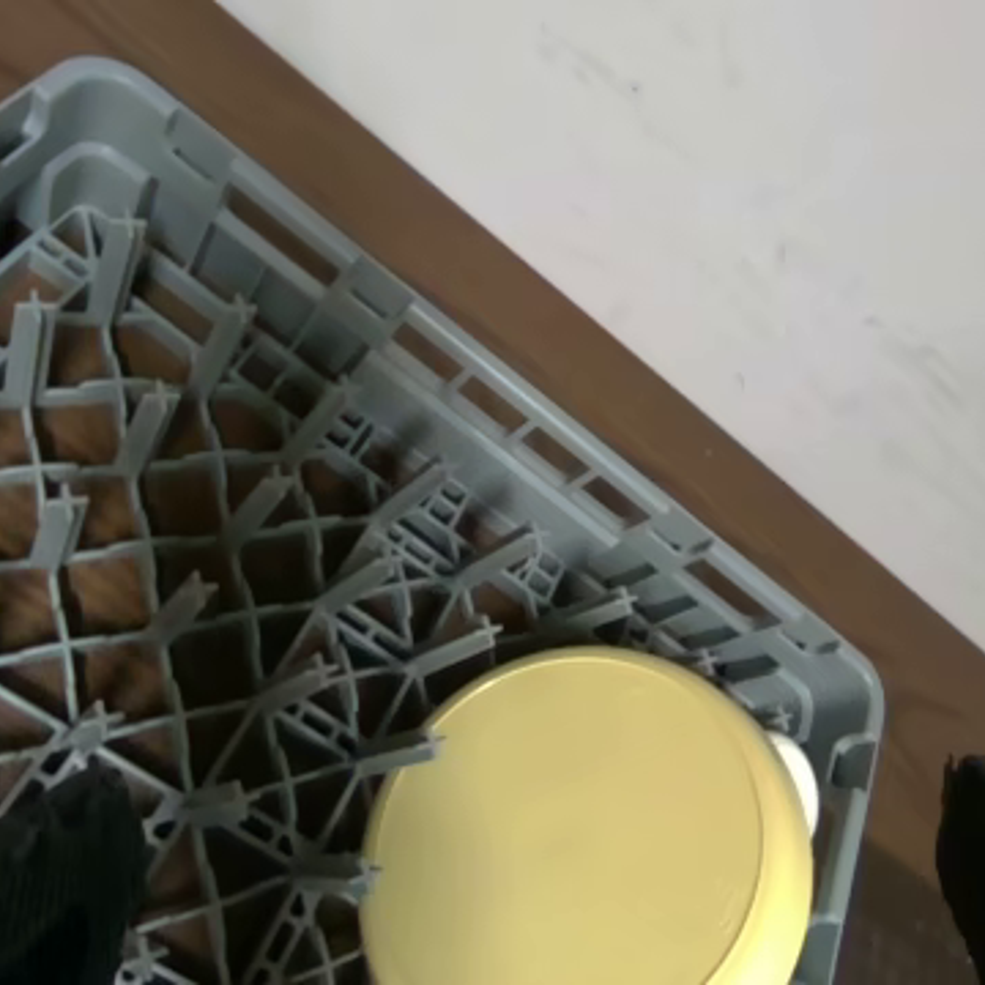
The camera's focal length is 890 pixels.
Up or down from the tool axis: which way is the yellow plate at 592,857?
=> Down.
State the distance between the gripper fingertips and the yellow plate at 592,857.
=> 26.0 cm.
